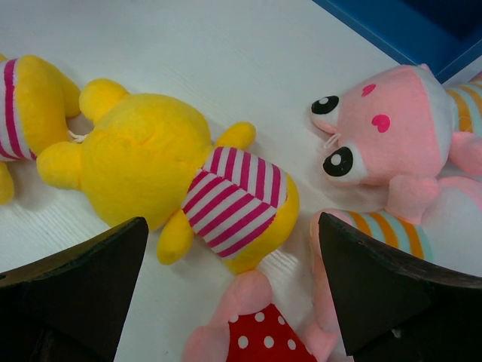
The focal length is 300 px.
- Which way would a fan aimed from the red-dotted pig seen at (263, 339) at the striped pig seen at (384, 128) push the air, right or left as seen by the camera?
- Right.
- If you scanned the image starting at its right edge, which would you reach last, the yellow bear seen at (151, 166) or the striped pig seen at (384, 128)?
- The yellow bear.
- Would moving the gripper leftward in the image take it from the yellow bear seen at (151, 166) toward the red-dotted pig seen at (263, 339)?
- No.
